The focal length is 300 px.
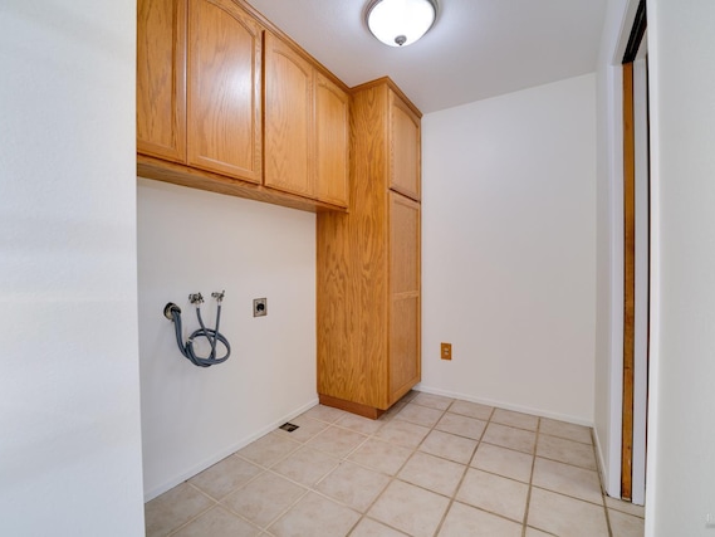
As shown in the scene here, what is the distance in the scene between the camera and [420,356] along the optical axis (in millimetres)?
2502

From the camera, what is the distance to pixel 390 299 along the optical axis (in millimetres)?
2022

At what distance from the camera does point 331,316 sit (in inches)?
87.2

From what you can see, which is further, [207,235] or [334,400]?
[334,400]

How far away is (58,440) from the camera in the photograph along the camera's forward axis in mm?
541

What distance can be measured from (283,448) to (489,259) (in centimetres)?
188

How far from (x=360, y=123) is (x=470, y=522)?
227cm

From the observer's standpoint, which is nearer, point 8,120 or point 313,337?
point 8,120

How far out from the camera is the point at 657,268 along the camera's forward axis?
70 cm

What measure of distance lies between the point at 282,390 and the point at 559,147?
2485 mm

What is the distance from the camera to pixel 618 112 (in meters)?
1.33

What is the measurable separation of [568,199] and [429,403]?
175 centimetres

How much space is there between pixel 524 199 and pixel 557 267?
0.52 m

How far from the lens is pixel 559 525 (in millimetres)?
1225

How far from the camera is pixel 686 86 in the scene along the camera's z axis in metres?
0.56

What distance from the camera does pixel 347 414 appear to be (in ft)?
6.95

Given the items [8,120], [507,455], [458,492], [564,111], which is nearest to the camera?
[8,120]

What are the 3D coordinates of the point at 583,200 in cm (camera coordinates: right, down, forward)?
(147, -44, 200)

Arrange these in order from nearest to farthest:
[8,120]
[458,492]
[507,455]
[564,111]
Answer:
[8,120]
[458,492]
[507,455]
[564,111]

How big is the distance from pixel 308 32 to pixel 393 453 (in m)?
2.34

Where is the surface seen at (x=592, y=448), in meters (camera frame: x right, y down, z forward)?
(1.33, 1.02, 1.75)

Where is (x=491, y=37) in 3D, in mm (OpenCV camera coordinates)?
(722, -1252, 1642)

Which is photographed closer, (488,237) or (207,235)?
(207,235)
